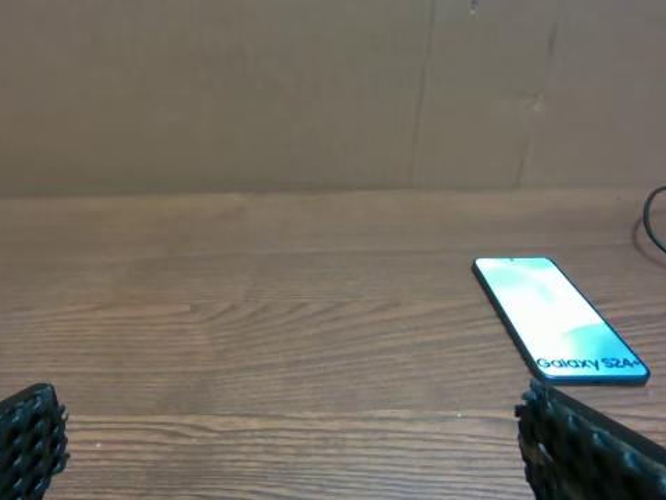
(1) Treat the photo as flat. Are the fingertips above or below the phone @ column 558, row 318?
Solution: below
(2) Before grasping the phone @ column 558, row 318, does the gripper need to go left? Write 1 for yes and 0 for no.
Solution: 0
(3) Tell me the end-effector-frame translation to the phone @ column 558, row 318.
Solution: right by 22.4 cm / down by 13.5 cm / forward by 22.9 cm
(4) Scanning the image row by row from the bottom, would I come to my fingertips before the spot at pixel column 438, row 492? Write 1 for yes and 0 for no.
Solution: 0
